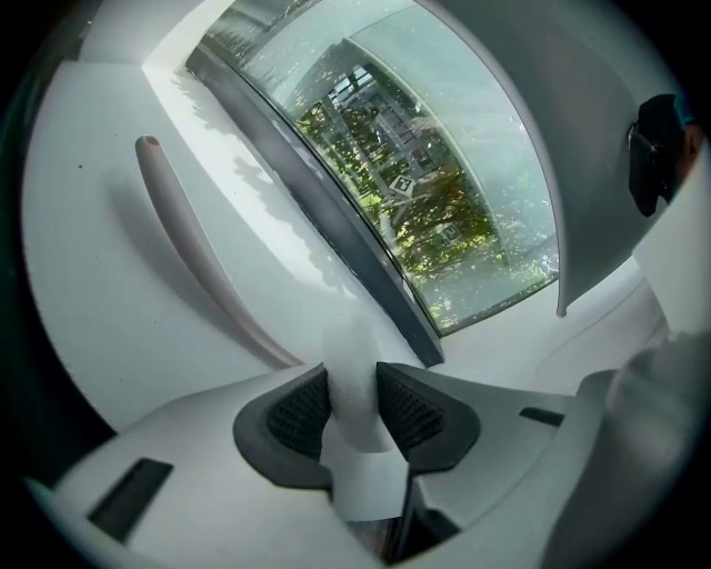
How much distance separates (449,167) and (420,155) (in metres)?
0.062

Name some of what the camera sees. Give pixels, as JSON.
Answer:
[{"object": "handle", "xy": [189, 238]}, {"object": "large curved window", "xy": [443, 188]}]

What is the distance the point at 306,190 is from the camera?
0.226m

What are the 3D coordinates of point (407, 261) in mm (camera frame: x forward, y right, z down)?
(357, 113, -48)

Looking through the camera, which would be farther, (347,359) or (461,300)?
(461,300)

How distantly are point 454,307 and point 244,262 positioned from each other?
1.424ft

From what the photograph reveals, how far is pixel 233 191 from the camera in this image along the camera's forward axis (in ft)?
0.485

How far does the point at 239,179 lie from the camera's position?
0.526 feet

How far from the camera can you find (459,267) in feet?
1.131

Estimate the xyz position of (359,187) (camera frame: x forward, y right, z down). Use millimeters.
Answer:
(307, 7, -193)

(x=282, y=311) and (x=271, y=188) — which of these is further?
(x=271, y=188)

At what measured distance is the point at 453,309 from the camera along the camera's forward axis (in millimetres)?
385

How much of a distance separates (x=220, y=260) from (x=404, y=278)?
0.321 meters

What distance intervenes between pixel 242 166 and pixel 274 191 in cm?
5.8

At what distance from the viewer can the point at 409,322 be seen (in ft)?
0.991

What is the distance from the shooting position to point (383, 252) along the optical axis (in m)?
0.323

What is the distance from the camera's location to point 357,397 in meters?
0.087

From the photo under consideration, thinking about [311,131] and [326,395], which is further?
[311,131]
